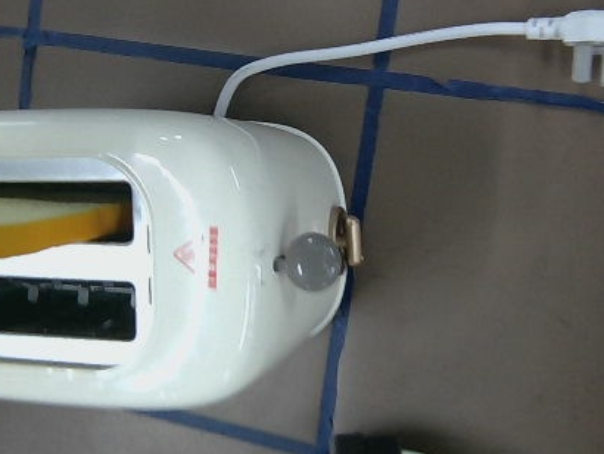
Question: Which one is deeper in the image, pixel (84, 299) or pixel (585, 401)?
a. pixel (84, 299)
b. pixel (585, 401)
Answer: b. pixel (585, 401)

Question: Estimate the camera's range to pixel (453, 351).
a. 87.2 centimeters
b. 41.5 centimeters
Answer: b. 41.5 centimeters

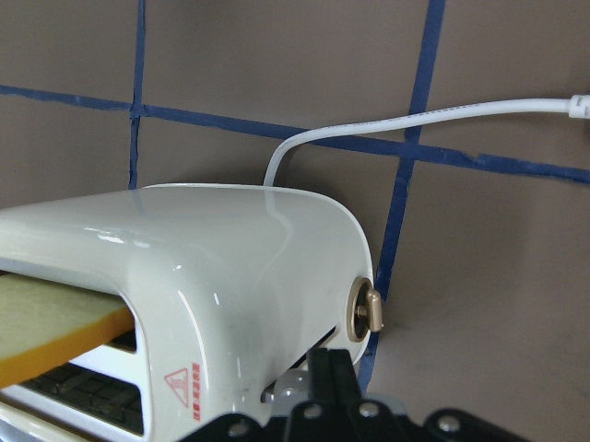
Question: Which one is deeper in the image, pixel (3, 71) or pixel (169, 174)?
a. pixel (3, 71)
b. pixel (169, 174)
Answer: a. pixel (3, 71)

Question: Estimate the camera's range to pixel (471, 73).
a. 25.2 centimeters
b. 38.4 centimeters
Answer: a. 25.2 centimeters

